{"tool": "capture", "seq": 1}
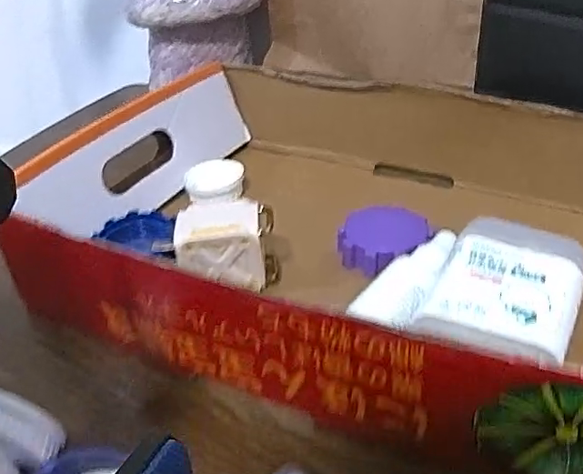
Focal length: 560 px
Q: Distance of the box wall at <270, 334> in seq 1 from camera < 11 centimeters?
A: no
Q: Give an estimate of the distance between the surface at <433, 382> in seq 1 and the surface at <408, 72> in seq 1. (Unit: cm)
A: Best guess: 30.9 centimeters.
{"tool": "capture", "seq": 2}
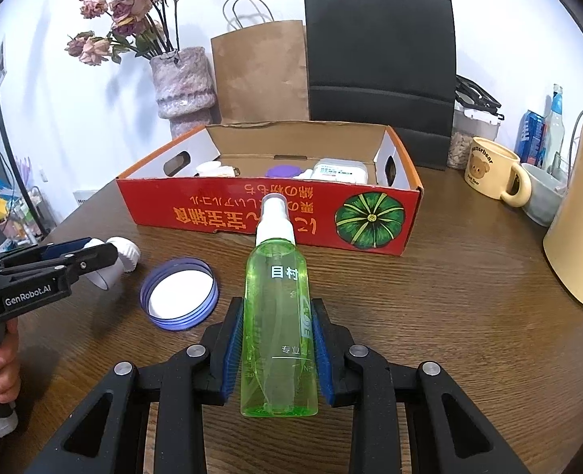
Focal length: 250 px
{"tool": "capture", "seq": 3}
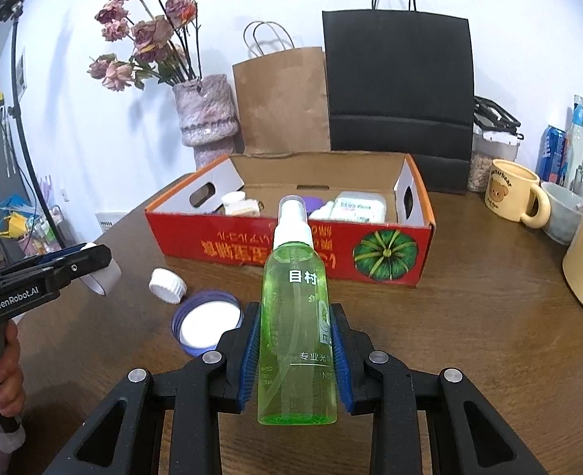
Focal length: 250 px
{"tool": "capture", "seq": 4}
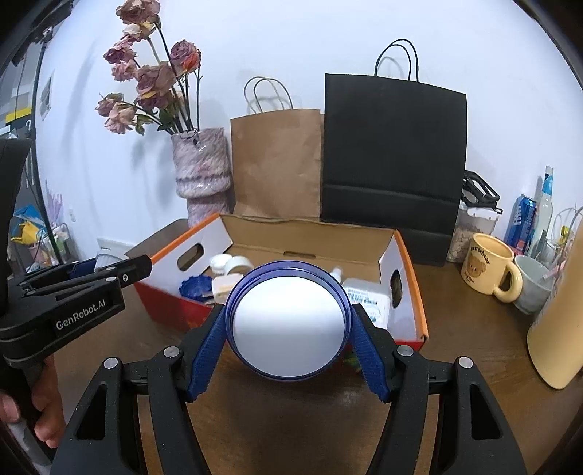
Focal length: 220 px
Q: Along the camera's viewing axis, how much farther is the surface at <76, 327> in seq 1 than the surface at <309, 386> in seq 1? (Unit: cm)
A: Around 7.7 centimeters, I think.
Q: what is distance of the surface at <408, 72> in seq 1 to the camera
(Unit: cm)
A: I'd say 41.8 centimeters.
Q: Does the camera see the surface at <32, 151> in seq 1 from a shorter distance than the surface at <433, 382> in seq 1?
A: no
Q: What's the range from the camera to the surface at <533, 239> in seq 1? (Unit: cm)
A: The surface at <533, 239> in seq 1 sits about 23.6 centimeters away.
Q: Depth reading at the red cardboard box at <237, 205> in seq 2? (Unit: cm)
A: About 22.0 centimeters.
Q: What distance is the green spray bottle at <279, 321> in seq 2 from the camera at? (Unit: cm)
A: Close to 9.5 centimeters.
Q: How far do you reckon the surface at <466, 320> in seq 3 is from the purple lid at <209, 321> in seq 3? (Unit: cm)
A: They're about 23.7 centimeters apart.
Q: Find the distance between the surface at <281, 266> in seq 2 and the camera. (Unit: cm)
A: Maybe 11.1 centimeters.
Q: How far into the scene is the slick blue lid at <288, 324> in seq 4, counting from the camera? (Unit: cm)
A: 11.8 centimeters, roughly.
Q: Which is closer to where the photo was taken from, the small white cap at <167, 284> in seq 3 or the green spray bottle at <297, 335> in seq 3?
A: The green spray bottle is nearer the lens.
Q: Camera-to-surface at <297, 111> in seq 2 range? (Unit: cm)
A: I'd say 42.1 centimeters.
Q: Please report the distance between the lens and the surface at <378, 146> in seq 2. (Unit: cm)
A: Roughly 36.1 centimeters.
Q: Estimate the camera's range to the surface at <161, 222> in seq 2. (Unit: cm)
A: Somewhere near 26.4 centimeters.
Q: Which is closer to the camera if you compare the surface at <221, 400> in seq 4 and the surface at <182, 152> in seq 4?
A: The surface at <221, 400> in seq 4 is nearer.
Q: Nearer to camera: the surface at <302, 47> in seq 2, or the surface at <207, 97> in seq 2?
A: the surface at <302, 47> in seq 2
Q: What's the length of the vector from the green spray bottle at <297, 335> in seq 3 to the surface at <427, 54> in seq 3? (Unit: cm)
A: They're about 43.2 centimeters apart.
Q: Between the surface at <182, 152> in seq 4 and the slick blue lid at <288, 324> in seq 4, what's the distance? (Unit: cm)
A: Roughly 42.5 centimeters.
